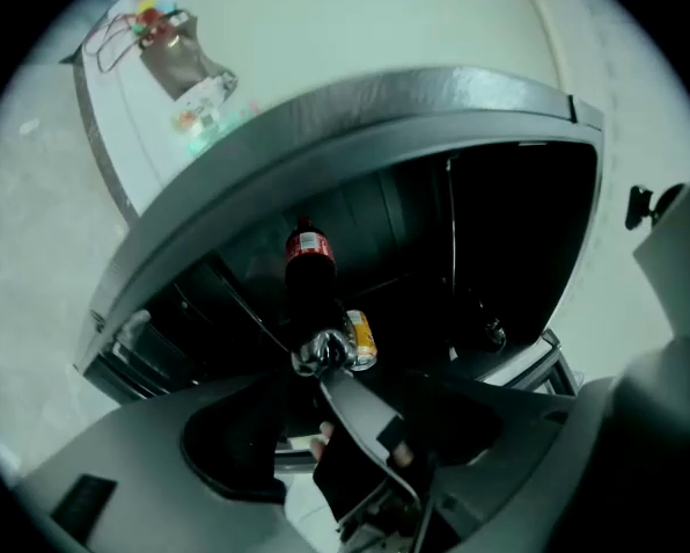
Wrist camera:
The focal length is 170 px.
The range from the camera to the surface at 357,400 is 94mm.
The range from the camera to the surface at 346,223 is 333mm.
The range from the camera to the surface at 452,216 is 171mm.
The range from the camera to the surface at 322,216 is 319mm.
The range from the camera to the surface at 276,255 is 330mm.
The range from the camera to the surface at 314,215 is 316mm.
